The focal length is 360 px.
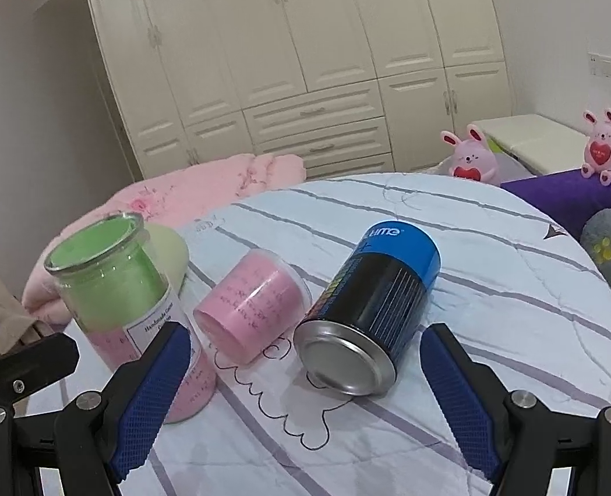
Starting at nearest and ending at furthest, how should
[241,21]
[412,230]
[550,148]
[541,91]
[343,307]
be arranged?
[343,307]
[412,230]
[550,148]
[541,91]
[241,21]

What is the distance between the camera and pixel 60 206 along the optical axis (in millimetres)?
2469

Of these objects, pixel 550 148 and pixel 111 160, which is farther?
pixel 111 160

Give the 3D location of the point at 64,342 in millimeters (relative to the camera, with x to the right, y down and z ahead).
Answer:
(-102, 41, 124)

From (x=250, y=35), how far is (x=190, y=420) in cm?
202.6

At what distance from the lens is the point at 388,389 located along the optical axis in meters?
0.193

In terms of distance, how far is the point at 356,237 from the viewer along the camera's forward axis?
377 millimetres

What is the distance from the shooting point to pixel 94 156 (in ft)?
9.573

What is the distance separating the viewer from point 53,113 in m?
2.394

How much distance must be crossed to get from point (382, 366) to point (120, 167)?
378.4 centimetres

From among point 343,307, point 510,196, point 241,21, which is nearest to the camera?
point 343,307

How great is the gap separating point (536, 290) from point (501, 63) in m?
2.052

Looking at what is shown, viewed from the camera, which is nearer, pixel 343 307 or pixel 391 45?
pixel 343 307

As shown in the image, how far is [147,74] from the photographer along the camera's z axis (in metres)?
1.886

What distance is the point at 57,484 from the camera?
0.167 metres

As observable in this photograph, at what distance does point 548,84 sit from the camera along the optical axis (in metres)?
1.282

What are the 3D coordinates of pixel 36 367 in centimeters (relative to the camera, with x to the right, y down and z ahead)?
(-10.4, 4.8, 10.5)

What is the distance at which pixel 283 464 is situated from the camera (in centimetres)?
17.5

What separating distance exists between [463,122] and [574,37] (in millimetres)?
950

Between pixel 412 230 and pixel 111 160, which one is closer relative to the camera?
pixel 412 230

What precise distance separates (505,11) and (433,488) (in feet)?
6.989

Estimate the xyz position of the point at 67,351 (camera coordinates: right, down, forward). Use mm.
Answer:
(-101, 45, 125)

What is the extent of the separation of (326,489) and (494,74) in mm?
2208
